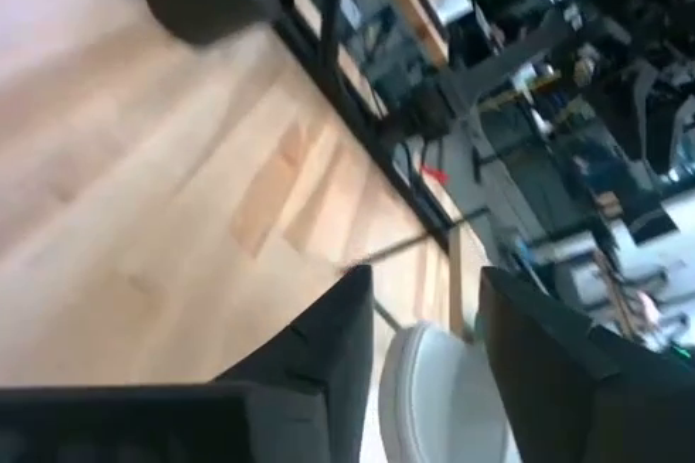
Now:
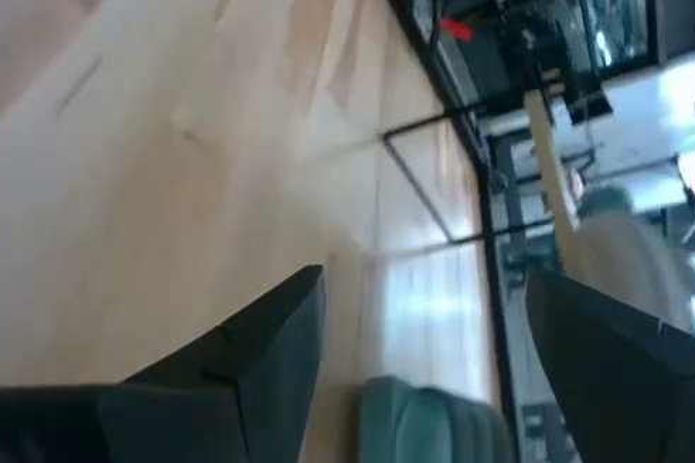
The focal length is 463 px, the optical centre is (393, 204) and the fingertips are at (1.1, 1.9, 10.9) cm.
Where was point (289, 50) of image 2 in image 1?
[245, 209]
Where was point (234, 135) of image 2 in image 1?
[176, 275]
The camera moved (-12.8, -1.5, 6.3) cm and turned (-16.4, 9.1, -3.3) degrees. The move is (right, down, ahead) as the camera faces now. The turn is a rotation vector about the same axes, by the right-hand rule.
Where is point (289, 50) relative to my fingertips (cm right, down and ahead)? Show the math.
Match in image 1: (245, 209)
Lens distortion: small
With the camera's turn undone = (245, 209) rotated by (16.4, -9.1, 3.3) degrees = (154, 56)
Shift in x = 154 - 289 = -135 px
Pixels from centre = 154 - 393 = -239 px
Depth = (focal length * move right - pixels from centre * move ahead) / shift = (463 * (-12.8) - (-239) * 6.3) / (-135) = (-5926.4 - (-1505.7)) / (-135) = -4420.7 / (-135) = 32.7 cm
Right of the camera = (x - centre x) * depth / focal length = (289 - 393) * 32.7 / 463 = -7.3 cm
Down from the camera = (y - centre y) * depth / focal length = (50 - 204) * 32.7 / 463 = -10.9 cm
From the fingertips = (right, down, depth) - fingertips = (-7.3, -10.9, 32.7) - (1.1, 1.9, 10.9) = (-8.4, -12.8, 21.8) cm
If I closed now, would that point be between the fingertips? no
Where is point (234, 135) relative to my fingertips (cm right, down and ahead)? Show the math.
Match in image 1: (176, 275)
Lens distortion: small
With the camera's turn undone = (176, 275) rotated by (16.4, -9.1, 3.3) degrees = (77, 126)
Shift in x = 77 - 234 = -157 px
Pixels from centre = 77 - 393 = -316 px
Depth = (focal length * move right - pixels from centre * move ahead) / shift = (463 * (-12.8) - (-316) * 6.3) / (-157) = (-5926.4 - (-1990.8)) / (-157) = -3935.6 / (-157) = 25.1 cm
Right of the camera = (x - centre x) * depth / focal length = (234 - 393) * 25.1 / 463 = -8.6 cm
Down from the camera = (y - centre y) * depth / focal length = (135 - 204) * 25.1 / 463 = -3.7 cm
From the fingertips = (right, down, depth) - fingertips = (-8.6, -3.7, 25.1) - (1.1, 1.9, 10.9) = (-9.7, -5.6, 14.2) cm
If I closed now, would that point be between the fingertips? no
